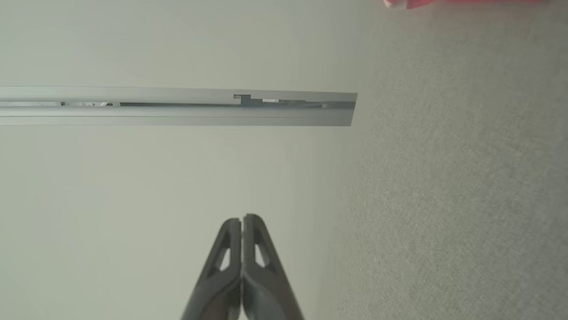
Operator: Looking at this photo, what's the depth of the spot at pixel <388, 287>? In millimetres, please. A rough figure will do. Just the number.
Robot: 276
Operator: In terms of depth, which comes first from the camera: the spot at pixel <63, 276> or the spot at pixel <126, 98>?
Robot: spot at pixel <126, 98>
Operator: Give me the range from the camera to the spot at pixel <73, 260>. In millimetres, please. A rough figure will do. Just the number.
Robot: 757
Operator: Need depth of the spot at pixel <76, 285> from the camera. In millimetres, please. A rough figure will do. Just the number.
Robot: 784
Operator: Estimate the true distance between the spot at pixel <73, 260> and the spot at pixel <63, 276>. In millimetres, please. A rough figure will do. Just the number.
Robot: 64
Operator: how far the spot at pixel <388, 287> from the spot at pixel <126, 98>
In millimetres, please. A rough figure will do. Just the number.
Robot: 597
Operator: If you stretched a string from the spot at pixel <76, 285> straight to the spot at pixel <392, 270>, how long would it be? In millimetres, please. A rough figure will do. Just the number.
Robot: 852
